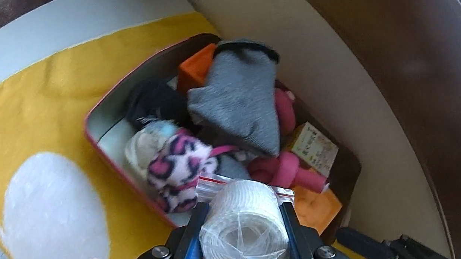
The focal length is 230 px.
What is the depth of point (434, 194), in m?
0.167
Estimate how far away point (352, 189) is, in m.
0.231
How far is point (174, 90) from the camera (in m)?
0.210
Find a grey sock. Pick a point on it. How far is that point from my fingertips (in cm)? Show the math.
Where the fingertips would meet: at (245, 208), depth ~ 13.1 cm
Grey sock: at (234, 103), depth ~ 17.6 cm
Forward = object depth - fingertip depth = 17.6 - 13.1 = 4.5 cm
Right of the fingertips ~ -0.8 cm
Down from the fingertips ~ -7.1 cm
Straight-line distance = sqrt(forward**2 + right**2 + down**2) = sqrt(4.5**2 + (-0.8)**2 + (-7.1)**2) = 8.4 cm
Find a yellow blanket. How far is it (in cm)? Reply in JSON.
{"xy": [60, 225], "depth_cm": 16.3}
